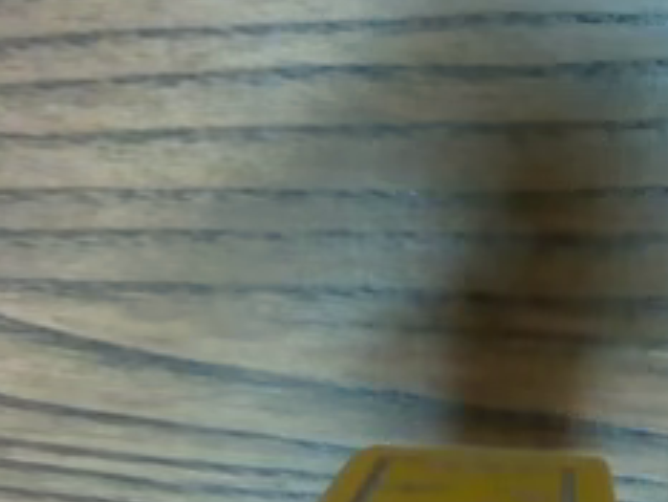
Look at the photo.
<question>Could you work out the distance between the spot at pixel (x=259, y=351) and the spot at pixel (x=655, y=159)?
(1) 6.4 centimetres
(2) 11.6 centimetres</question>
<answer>1</answer>
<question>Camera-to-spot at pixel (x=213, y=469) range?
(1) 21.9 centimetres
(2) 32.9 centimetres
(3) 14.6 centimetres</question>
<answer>3</answer>
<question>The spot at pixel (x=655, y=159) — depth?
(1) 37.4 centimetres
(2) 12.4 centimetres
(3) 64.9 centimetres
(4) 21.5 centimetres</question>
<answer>2</answer>
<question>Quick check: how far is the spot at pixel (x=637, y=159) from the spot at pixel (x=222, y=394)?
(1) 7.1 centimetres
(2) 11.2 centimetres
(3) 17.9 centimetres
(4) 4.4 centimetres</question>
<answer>1</answer>
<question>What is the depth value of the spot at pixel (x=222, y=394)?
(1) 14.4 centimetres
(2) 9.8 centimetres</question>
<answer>1</answer>
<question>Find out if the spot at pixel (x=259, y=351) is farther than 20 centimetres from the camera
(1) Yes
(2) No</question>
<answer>2</answer>
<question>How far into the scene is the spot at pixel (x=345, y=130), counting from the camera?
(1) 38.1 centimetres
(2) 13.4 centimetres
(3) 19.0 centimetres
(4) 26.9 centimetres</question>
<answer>2</answer>
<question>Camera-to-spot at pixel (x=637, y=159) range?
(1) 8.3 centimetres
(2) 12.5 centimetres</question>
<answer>2</answer>
